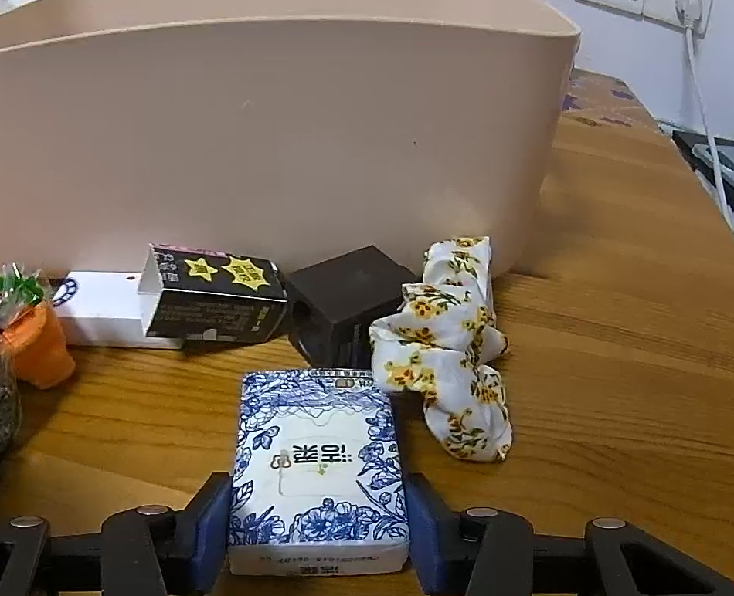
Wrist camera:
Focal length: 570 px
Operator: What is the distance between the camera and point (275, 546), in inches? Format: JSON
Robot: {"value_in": 4.7}
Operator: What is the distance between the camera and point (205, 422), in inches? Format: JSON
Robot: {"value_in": 7.4}
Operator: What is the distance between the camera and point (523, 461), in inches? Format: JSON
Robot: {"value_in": 7.2}
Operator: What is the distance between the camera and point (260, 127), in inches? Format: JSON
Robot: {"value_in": 7.4}
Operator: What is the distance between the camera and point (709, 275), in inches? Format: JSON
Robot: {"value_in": 11.3}
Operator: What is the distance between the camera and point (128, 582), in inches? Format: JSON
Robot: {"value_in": 2.6}
